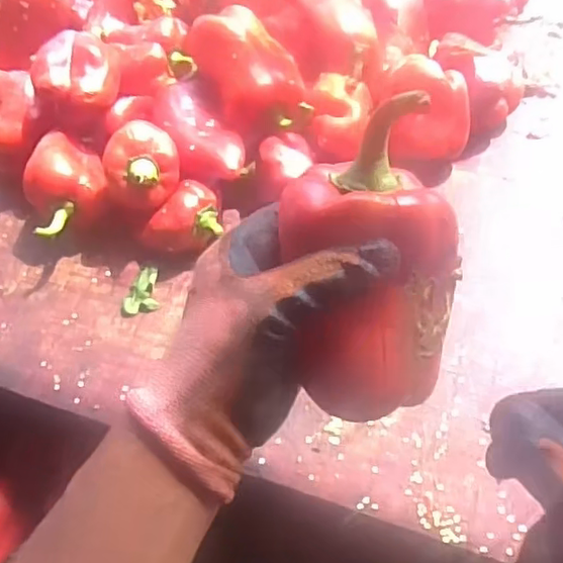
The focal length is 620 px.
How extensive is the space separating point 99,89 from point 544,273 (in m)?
0.445

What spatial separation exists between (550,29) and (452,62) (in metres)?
0.218

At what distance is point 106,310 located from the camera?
56.5 cm

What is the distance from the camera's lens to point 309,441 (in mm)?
469

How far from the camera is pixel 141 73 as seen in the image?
0.656 m

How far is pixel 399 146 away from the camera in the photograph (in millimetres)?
570

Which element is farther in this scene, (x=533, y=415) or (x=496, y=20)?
(x=496, y=20)

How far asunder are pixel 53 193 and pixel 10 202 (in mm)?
113

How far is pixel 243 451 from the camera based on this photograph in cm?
29.2

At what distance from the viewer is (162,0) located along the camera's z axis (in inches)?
28.76

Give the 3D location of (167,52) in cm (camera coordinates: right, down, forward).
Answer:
(-12.2, -24.6, 67.2)

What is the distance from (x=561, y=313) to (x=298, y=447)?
239mm

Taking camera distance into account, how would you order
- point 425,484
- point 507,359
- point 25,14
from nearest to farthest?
point 425,484
point 507,359
point 25,14

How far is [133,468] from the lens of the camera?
0.265 meters

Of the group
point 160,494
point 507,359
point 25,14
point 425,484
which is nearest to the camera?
point 160,494

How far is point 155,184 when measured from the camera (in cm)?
57.0

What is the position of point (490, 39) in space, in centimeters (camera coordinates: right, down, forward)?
(22.7, -26.2, 67.8)

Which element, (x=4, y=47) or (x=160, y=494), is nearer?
(x=160, y=494)

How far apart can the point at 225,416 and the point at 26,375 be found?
0.321 m

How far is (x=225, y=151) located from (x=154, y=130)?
2.63 inches

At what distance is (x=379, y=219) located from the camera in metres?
0.280

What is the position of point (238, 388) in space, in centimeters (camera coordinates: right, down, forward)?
(-1.9, 4.7, 27.6)

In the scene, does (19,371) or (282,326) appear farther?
(19,371)
